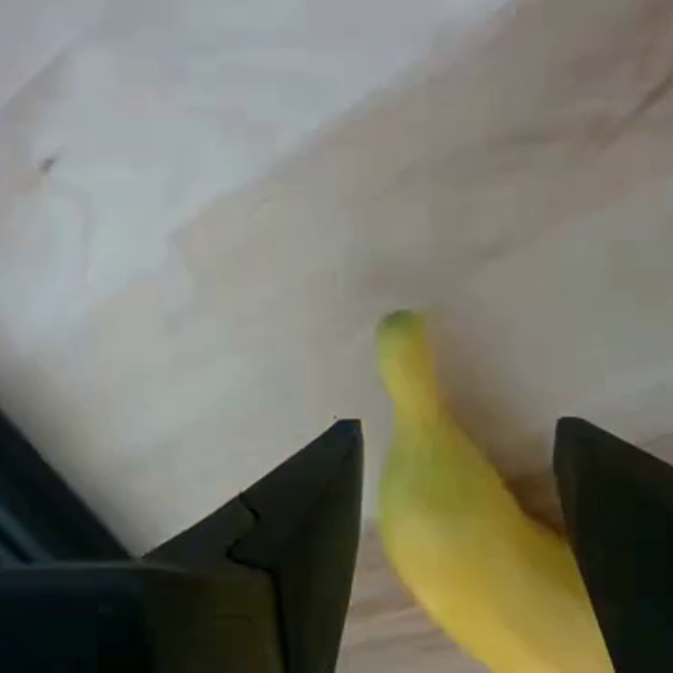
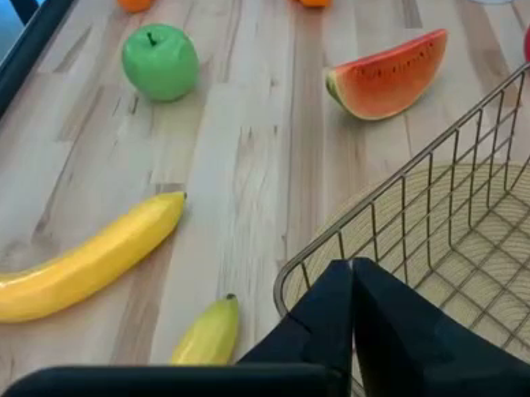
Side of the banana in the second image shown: left.
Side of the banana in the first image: right.
